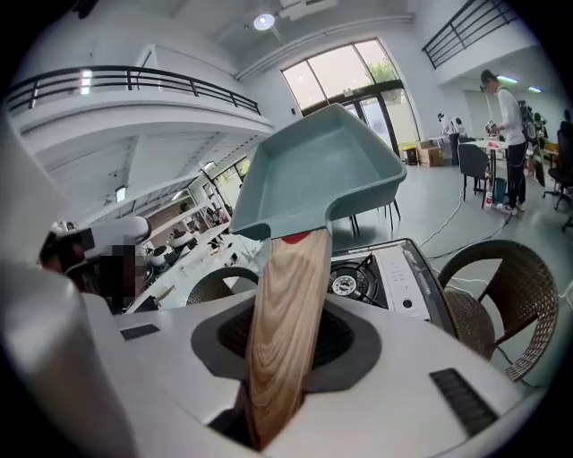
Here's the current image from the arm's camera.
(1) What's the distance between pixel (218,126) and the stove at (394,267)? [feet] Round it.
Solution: About 10 feet
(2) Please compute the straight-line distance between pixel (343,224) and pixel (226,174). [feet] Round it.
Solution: About 18 feet
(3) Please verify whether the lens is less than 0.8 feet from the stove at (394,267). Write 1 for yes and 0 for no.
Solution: 0
